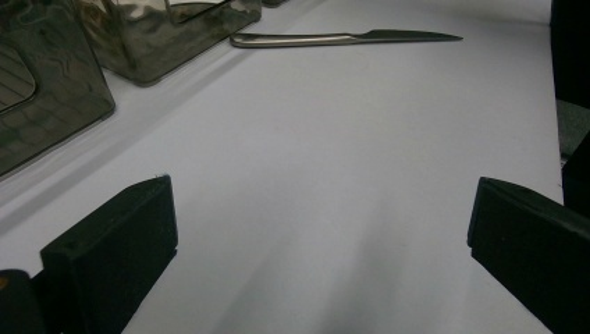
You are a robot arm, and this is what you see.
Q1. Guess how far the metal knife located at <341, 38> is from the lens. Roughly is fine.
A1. 0.27 metres

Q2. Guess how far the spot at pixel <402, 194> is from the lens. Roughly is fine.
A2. 0.17 metres

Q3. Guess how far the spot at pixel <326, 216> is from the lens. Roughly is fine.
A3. 0.16 metres

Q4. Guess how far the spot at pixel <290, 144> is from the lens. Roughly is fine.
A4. 0.19 metres

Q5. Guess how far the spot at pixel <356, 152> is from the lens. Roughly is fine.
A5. 0.19 metres

